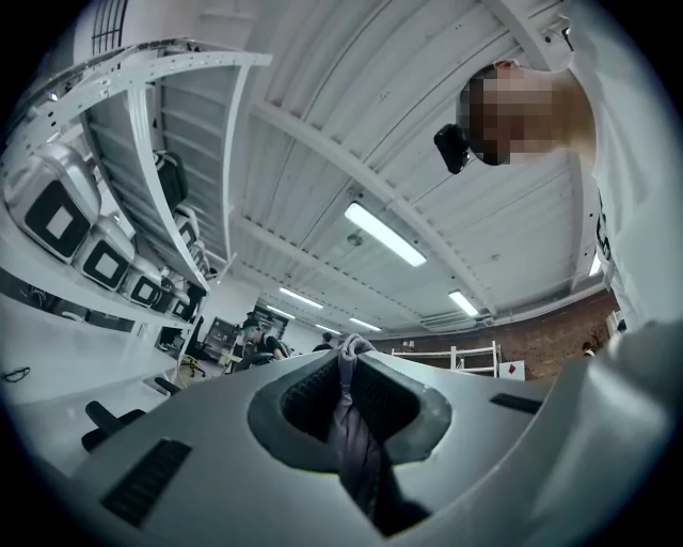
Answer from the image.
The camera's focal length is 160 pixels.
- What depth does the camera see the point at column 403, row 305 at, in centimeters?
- 390.1 centimeters.
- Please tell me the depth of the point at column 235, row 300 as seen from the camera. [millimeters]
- About 4305 millimeters.
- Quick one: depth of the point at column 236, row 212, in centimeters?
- I'd say 243.0 centimeters.
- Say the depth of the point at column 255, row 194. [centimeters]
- I'd say 207.9 centimeters.
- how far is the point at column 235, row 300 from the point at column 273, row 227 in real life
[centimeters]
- approx 314.4 centimeters
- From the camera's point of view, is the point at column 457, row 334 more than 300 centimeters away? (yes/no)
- yes
